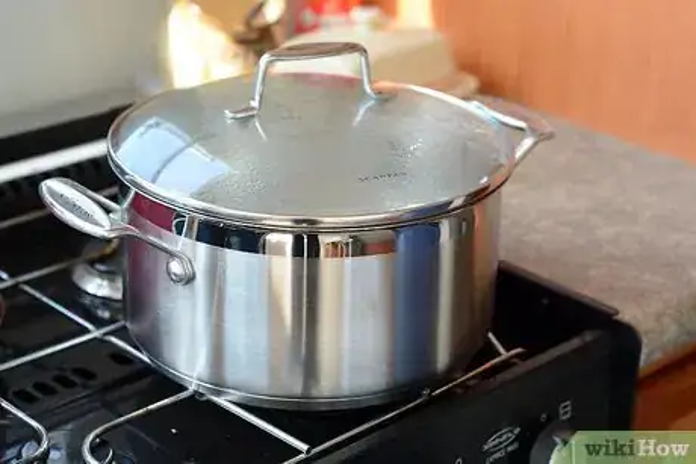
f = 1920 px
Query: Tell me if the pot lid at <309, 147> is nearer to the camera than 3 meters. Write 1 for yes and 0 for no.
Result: 1
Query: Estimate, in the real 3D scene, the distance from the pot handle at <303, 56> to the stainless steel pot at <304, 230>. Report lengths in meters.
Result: 0.16
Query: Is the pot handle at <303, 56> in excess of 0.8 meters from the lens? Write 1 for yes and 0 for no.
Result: 1
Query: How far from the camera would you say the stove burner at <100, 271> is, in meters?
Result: 1.41
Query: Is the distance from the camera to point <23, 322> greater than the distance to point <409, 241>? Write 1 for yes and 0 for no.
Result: 1
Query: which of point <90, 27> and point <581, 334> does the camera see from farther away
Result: point <90, 27>
